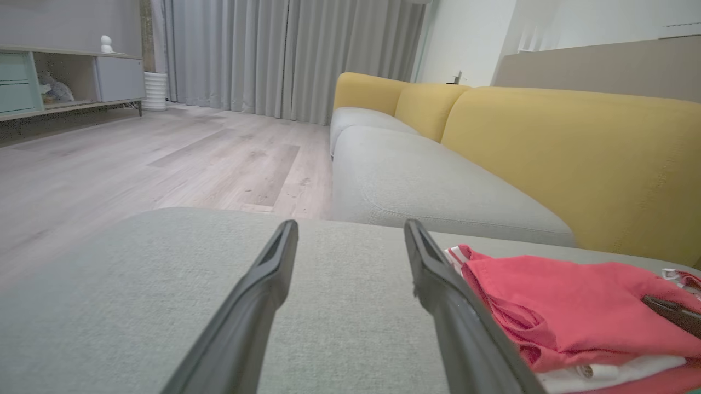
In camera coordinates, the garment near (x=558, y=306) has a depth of 22.7 centimeters.
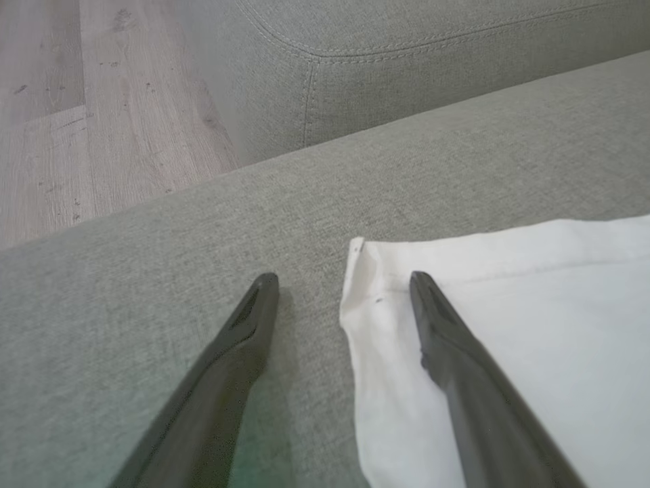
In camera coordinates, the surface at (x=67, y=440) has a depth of 8.3 centimeters.
